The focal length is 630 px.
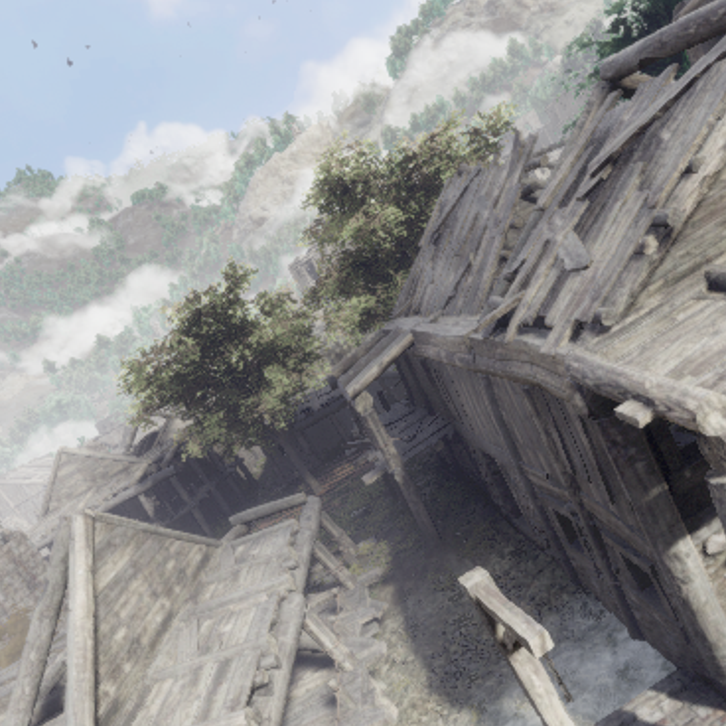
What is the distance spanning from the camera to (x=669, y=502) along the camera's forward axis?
8175 mm

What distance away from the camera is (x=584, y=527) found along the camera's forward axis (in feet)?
35.6

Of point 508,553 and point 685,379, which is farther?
point 508,553

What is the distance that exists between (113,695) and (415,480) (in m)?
15.1

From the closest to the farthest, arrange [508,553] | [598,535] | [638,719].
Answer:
[638,719] → [598,535] → [508,553]

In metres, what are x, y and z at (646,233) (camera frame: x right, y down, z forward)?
(3.79, -1.68, 8.50)

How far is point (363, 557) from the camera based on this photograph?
19649 mm

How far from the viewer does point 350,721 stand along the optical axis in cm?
1190

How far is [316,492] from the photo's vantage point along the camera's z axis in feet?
102

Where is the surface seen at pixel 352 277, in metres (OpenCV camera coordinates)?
(-0.37, -3.55, 28.08)

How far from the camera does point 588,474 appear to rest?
9786mm

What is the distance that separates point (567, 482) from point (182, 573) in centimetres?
951

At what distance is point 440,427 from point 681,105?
10961 millimetres

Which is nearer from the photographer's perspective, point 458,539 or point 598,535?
point 598,535

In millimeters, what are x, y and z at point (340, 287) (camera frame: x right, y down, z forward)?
(-872, -3096, 27796)

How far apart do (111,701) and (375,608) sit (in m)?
7.71

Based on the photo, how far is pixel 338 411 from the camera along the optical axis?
36770 mm

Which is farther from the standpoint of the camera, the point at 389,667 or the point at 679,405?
the point at 389,667

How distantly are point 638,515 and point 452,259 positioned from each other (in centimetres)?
1129

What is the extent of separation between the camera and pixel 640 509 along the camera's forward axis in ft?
27.1

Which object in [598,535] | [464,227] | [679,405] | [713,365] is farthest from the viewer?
[464,227]

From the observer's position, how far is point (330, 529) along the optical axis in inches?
788

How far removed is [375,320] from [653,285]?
61.5 feet
